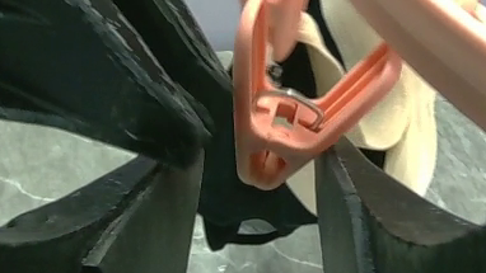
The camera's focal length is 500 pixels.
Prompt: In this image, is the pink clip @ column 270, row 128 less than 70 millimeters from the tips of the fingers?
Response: yes

